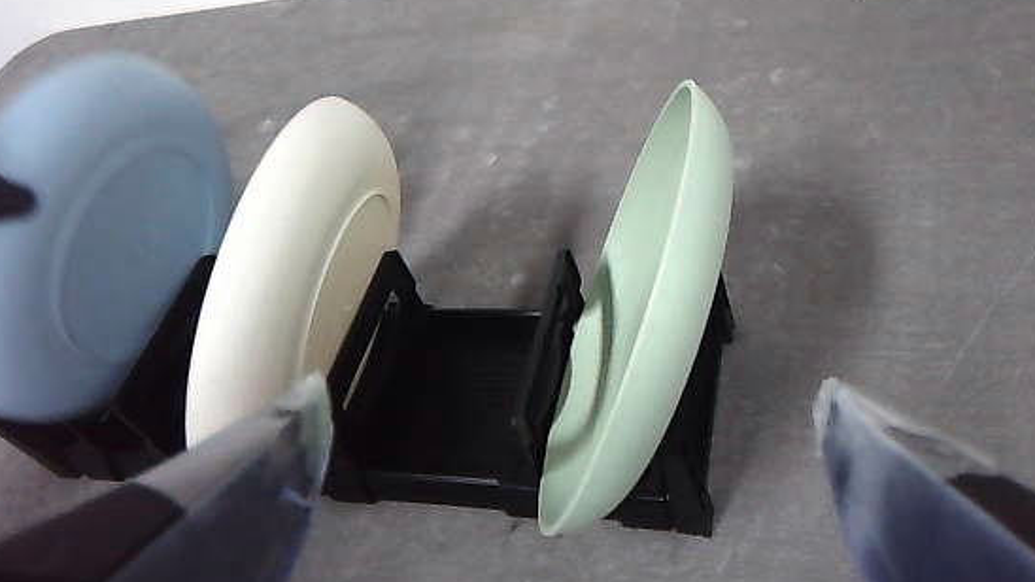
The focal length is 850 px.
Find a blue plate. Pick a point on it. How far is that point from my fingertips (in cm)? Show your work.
Where the fingertips would meet: at (576, 405), depth ≈ 13.4 cm
Blue plate: at (82, 235), depth ≈ 40.7 cm
Forward = object depth − fingertip depth = 40.7 − 13.4 = 27.3 cm
Right of the fingertips ≈ -23.6 cm
Down from the fingertips ≈ -2.9 cm
Straight-line distance = √(forward² + right² + down²) = √(27.3² + (-23.6)² + (-2.9)²) = 36.2 cm
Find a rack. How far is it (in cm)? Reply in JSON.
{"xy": [450, 416], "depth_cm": 46.8}
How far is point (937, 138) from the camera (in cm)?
50.9
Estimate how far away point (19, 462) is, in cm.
53.7
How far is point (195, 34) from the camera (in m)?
0.87
